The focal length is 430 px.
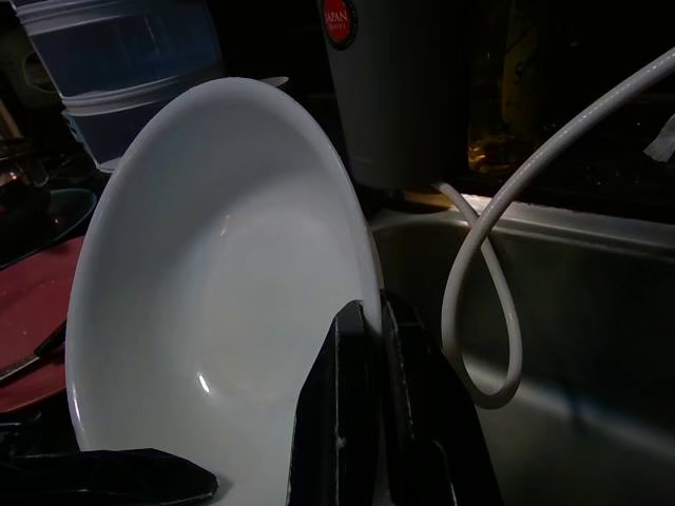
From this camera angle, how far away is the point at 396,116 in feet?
1.230

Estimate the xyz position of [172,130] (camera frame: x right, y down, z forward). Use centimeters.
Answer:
(-6.1, -4.3, 15.9)

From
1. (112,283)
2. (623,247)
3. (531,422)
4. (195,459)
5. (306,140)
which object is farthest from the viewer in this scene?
(531,422)

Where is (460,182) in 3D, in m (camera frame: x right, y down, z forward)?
(0.119, -0.060, 0.413)

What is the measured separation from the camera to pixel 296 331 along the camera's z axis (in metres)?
0.144

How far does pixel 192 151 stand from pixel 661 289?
1.101 feet

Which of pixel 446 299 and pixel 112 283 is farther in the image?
pixel 446 299

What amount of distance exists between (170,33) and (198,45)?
0.038 meters

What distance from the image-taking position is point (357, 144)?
416 millimetres

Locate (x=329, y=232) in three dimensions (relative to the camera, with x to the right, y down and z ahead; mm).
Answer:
(-2, -4, 135)

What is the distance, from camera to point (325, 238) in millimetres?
136

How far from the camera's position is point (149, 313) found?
0.181 metres

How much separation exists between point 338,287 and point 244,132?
0.063 metres

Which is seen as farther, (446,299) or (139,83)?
(139,83)

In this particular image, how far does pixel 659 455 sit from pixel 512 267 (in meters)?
0.193

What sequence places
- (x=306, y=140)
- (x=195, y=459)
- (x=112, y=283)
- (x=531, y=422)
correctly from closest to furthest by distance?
(x=306, y=140) → (x=195, y=459) → (x=112, y=283) → (x=531, y=422)

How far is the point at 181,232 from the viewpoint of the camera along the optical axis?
181 millimetres

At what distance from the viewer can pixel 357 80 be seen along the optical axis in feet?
1.226

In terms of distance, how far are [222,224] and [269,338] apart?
2.10 inches

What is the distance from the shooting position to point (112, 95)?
55.5 cm

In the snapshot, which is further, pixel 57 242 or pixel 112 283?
pixel 57 242

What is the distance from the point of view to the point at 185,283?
0.181 m

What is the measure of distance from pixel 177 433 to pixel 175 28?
55.5cm
